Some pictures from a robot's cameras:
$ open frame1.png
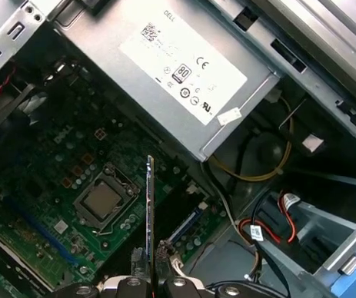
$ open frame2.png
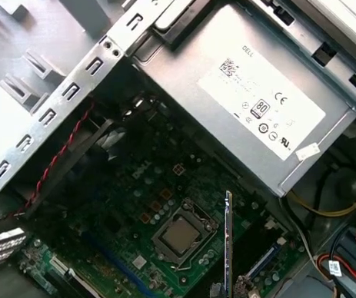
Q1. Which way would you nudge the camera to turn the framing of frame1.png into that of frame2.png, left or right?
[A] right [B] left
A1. B

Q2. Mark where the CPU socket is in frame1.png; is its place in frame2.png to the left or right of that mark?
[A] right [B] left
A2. A

